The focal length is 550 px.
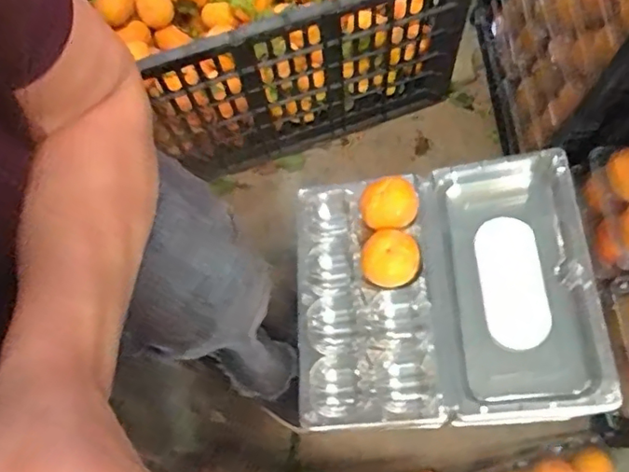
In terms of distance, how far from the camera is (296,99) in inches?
30.32

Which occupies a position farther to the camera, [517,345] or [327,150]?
[327,150]

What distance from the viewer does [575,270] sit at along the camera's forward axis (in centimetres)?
52.0

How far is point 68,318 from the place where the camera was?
0.856 feet

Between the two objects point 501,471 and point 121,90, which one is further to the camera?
point 501,471

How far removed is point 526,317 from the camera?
548mm

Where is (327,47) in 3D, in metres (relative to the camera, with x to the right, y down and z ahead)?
(0.017, -0.233, 0.687)

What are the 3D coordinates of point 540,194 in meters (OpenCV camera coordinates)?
(0.238, -0.044, 0.573)

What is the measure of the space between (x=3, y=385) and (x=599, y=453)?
692 millimetres

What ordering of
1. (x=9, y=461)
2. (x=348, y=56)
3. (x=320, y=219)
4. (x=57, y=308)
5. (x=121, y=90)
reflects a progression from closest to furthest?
1. (x=9, y=461)
2. (x=57, y=308)
3. (x=121, y=90)
4. (x=320, y=219)
5. (x=348, y=56)

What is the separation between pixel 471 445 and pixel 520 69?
0.510 m

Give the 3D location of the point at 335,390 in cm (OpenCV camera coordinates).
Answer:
(2.2, 15.9, 57.1)

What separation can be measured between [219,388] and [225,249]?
0.436m

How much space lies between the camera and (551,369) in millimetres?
512

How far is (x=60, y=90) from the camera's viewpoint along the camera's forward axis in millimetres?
312

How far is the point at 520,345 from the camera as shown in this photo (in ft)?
1.759

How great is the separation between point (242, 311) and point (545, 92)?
51.7 centimetres

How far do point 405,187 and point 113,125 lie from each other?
12.83 inches

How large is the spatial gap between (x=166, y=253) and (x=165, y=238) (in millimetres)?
10

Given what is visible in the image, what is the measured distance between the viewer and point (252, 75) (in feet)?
2.294

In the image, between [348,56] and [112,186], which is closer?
[112,186]

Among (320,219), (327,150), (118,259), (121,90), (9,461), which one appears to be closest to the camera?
(9,461)

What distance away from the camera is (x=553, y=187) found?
569mm
